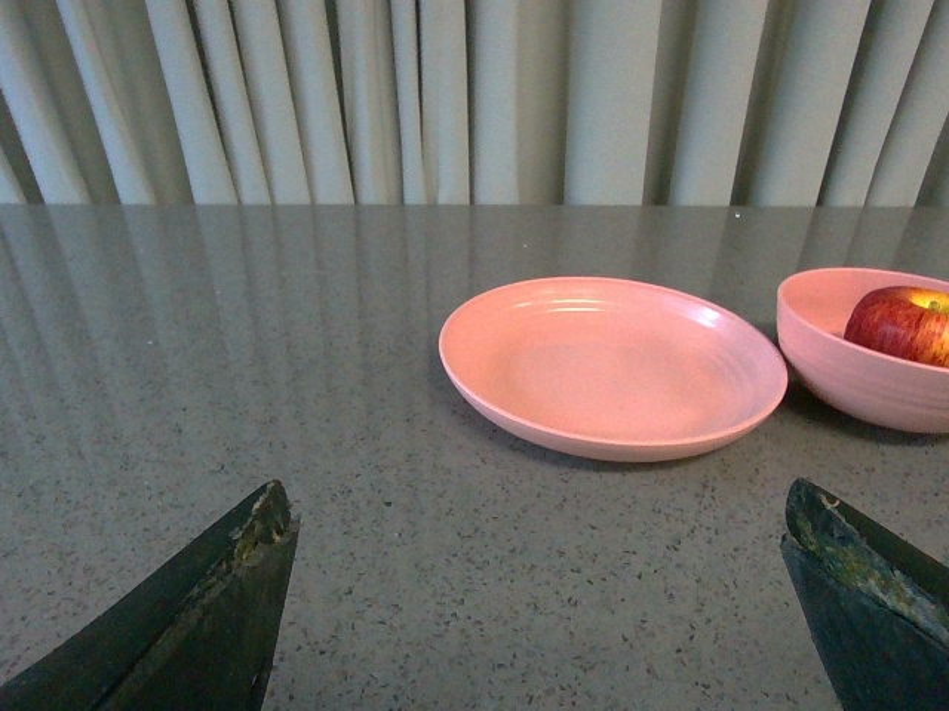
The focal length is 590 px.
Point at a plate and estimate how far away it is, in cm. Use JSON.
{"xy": [616, 363], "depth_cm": 36.9}
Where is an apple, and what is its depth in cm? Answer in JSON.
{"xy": [903, 325], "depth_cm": 30.2}
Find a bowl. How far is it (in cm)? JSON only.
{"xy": [860, 372], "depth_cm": 28.2}
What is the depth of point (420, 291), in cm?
48.1
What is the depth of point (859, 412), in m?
0.301
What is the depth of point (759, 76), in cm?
66.1
